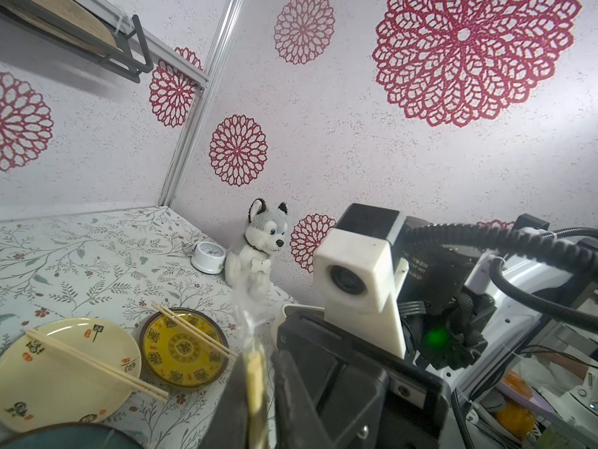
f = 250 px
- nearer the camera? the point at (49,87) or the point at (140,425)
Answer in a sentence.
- When the point at (49,87) and the point at (140,425) are compared by distance to the camera, the closer is the point at (140,425).
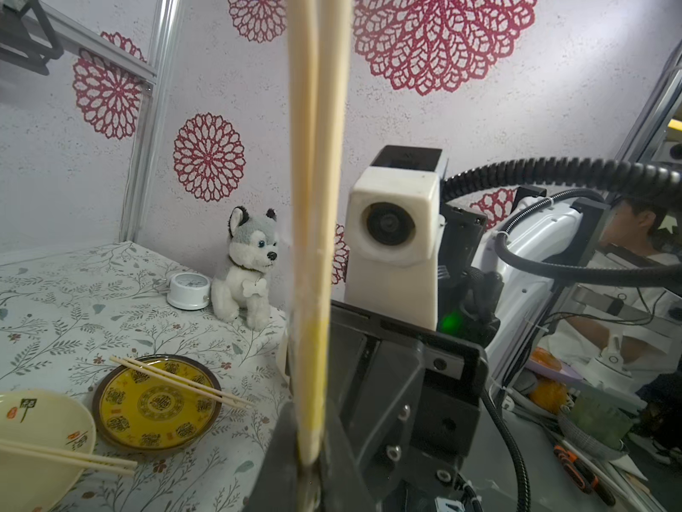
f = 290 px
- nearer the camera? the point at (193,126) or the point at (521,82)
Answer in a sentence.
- When the point at (193,126) and the point at (521,82) are compared by distance to the camera, the closer is the point at (521,82).
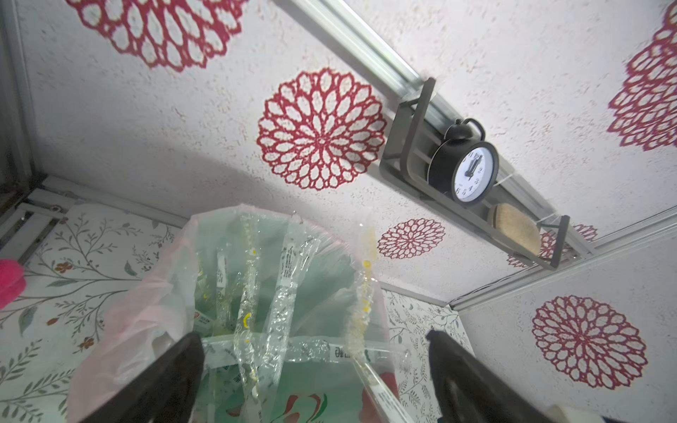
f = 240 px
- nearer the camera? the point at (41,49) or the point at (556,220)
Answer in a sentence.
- When the point at (41,49) and the point at (556,220) are compared by distance to the camera, the closer is the point at (41,49).
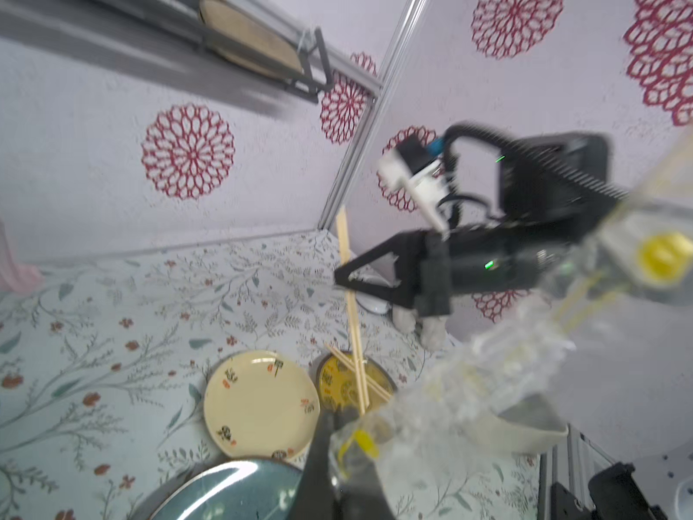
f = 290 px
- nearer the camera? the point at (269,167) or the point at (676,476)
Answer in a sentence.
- When the point at (269,167) and the point at (676,476) are compared by distance to the camera, the closer is the point at (676,476).
